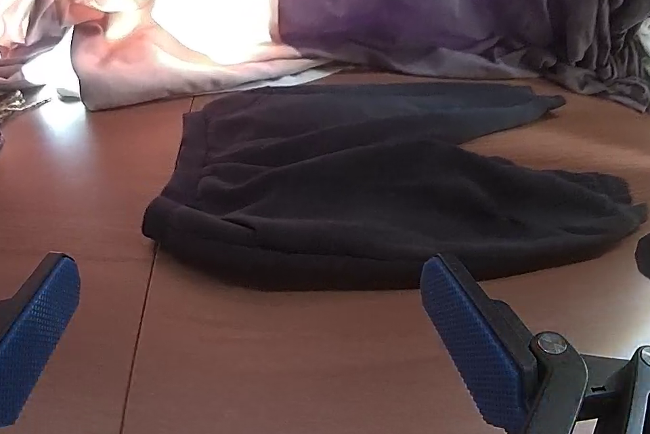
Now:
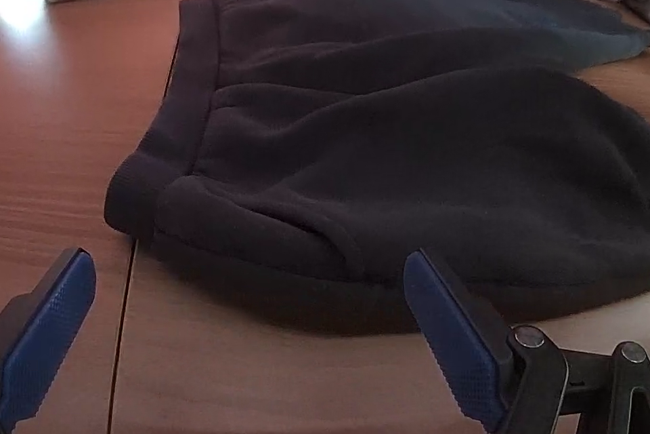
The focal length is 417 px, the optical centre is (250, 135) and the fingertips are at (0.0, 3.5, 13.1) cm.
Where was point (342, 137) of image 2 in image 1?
[275, 188]
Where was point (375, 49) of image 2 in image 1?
[305, 138]
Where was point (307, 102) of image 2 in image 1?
[256, 170]
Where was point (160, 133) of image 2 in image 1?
[172, 186]
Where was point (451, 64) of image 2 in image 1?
[355, 143]
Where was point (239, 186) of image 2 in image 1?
[215, 212]
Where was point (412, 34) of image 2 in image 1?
[331, 128]
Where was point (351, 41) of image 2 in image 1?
[289, 135]
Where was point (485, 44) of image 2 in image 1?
[386, 129]
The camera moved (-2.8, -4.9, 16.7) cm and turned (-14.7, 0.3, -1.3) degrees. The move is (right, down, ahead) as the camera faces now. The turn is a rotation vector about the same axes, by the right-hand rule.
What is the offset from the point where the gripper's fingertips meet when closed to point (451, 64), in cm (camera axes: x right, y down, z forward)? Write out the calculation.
Match in image 1: (355, 143)
Lens distortion: too large to triangulate
Depth by eye ≈ 24.7 cm
Right of the camera ≈ 13.1 cm
Down from the camera ≈ -4.7 cm
Offset = (right, down, depth) − fingertips = (13.1, -4.7, 24.7) − (0.0, 3.5, 13.1) = (13.1, -8.2, 11.6) cm
Between the fingers? no
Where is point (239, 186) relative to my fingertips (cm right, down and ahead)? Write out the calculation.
Match in image 1: (215, 212)
Lens distortion: small
Without the rotation = (215, 212) rotated by (14.7, -0.3, 1.3) degrees = (213, 103)
Parallax in y = 103 − 186 = -83 px
Pixels from centre = 103 − 135 = -32 px
Depth = (focal length × move down − pixels from centre × move ahead) / parallax = (417 × (-4.9) − (-32) × 16.7) / (-83) = (-2043.3 − (-534.4)) / (-83) = -1508.9 / (-83) = 18.2 cm
Right of the camera = (x − centre x) × depth / focal length = (239 − 250) × 18.2 / 417 = -0.5 cm
Down from the camera = (y − centre y) × depth / focal length = (186 − 135) × 18.2 / 417 = 2.2 cm
Offset = (right, down, depth) − fingertips = (-0.5, 2.2, 18.2) − (0.0, 3.5, 13.1) = (-0.5, -1.3, 5.1) cm
Between the fingers? no
